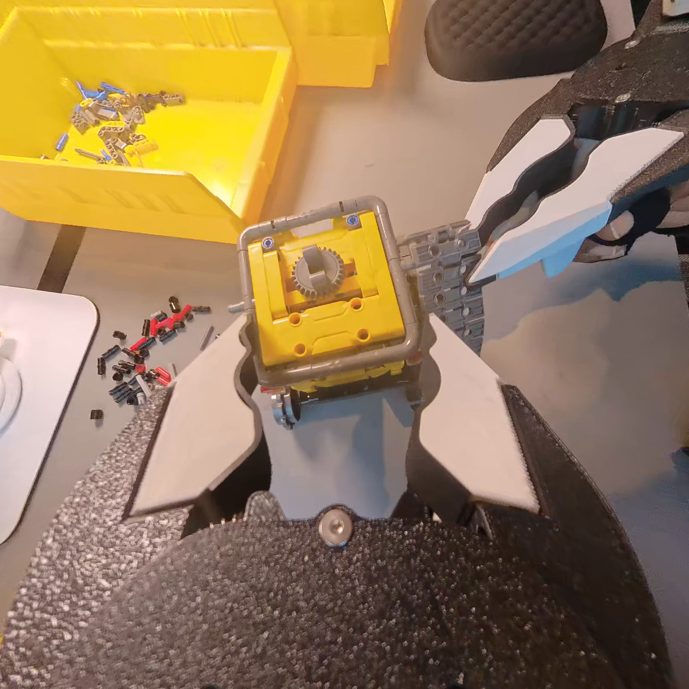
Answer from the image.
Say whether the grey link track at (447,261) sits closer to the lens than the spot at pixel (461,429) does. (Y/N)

N

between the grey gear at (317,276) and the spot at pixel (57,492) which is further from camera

the spot at pixel (57,492)

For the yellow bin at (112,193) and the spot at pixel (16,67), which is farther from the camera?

the spot at pixel (16,67)

